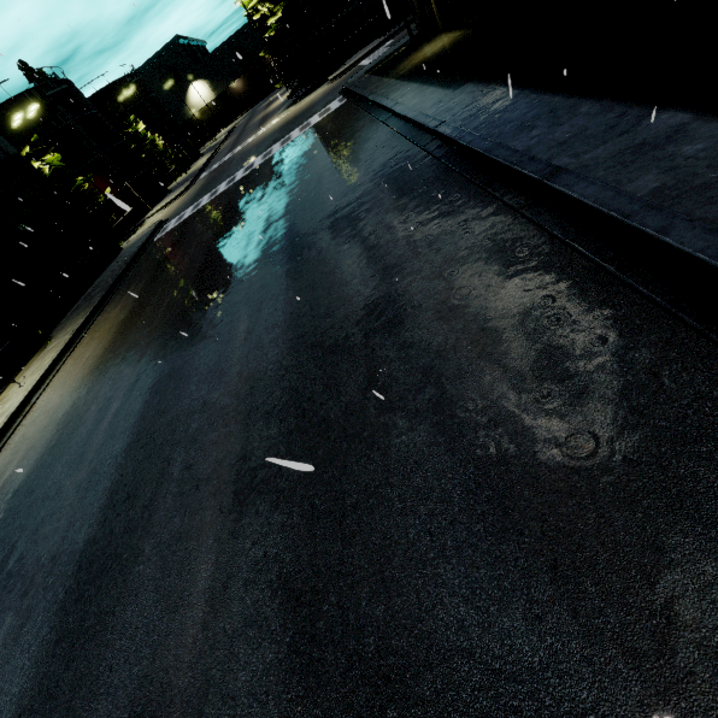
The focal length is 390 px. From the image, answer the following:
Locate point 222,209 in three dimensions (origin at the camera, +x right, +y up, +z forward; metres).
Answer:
(-6.74, 7.39, 19.02)

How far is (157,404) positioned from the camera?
7.83 meters

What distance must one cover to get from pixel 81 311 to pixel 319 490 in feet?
66.7

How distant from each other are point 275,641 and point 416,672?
4.36 feet

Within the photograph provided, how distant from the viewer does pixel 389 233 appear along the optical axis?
24.5 feet

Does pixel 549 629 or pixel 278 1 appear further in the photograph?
pixel 278 1

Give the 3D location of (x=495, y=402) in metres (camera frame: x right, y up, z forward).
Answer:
(1.33, -0.43, 3.75)

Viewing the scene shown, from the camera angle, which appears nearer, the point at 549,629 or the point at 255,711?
the point at 549,629

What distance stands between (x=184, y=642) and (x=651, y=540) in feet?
13.6

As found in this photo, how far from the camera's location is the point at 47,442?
974cm

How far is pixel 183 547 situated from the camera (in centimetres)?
468

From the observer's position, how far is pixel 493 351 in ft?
13.8

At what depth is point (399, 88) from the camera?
14.6m

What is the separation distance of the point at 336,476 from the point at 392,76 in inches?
750

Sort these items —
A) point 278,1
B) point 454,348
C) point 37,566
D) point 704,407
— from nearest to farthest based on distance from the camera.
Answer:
point 704,407, point 454,348, point 37,566, point 278,1

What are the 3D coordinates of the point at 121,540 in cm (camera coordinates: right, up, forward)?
(-335, -256, 544)

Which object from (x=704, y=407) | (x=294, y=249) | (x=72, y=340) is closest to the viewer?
(x=704, y=407)

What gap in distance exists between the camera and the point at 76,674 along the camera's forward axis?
13.9ft

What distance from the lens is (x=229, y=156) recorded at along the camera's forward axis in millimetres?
35888

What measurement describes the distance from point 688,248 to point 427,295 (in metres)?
2.84

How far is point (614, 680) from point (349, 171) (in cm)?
1221

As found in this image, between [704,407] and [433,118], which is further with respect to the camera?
[433,118]

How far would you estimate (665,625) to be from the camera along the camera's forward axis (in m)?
2.21
